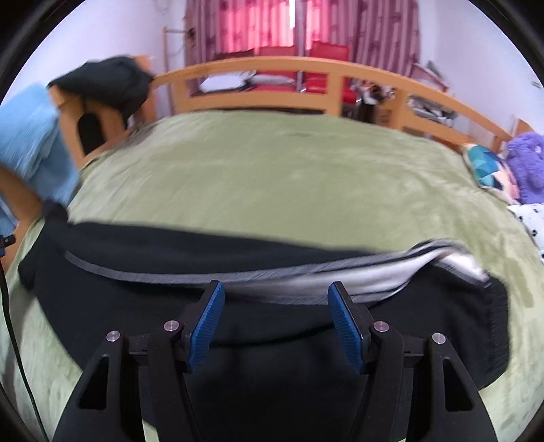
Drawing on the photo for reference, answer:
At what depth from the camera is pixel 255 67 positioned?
61.1 cm

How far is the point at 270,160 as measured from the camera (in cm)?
47.2

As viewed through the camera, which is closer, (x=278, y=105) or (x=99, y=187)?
(x=99, y=187)

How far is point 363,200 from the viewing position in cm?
37.3

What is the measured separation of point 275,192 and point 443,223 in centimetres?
35.4

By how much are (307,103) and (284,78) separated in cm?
91.8

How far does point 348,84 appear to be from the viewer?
4.714 feet

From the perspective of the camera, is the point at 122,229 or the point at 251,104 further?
the point at 251,104

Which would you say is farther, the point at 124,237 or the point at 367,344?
the point at 124,237

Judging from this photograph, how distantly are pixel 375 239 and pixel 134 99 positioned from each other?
2.701 ft

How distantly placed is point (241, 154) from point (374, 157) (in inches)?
14.06

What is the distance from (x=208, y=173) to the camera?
1.430ft

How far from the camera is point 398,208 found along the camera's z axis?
36.1 cm

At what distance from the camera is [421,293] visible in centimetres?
20.5

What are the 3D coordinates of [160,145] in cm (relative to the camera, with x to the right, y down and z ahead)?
(-39.2, -29.1, 58.9)

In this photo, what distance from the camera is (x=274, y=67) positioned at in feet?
1.982

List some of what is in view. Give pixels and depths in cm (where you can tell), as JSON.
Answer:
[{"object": "green plush bed", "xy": [272, 177], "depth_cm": 42.0}, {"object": "pillow", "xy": [485, 167]}, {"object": "black fleece pants", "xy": [272, 326]}]

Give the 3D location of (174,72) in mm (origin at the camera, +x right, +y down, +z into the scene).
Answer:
(-431, -672, 622)
